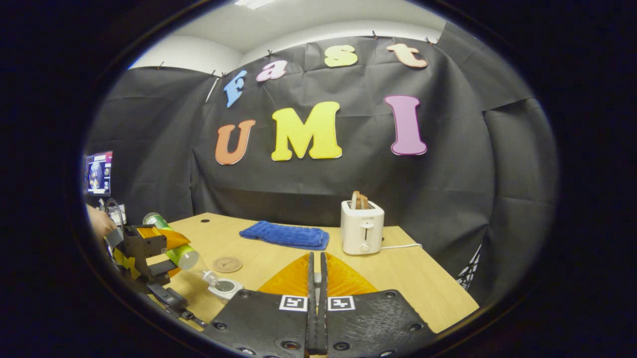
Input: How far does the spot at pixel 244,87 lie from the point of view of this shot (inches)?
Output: Its depth is about 36.1 inches.
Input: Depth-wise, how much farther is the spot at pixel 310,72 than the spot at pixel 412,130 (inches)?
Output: By about 8.4 inches.
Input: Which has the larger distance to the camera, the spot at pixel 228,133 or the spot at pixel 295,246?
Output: The spot at pixel 228,133 is the more distant one.
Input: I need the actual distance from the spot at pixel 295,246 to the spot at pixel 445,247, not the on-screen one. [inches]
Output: Around 26.6 inches.
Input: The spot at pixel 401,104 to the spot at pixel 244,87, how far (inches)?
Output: Around 42.8 inches, point to point.
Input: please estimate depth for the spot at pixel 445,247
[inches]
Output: That's 20.0 inches.
